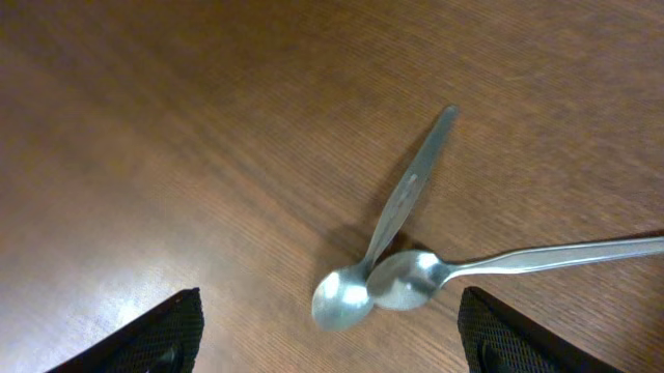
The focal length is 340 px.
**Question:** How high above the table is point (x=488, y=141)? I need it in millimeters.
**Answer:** 0 mm

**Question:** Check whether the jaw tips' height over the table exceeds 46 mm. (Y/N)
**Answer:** Y

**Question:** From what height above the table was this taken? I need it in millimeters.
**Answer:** 179 mm

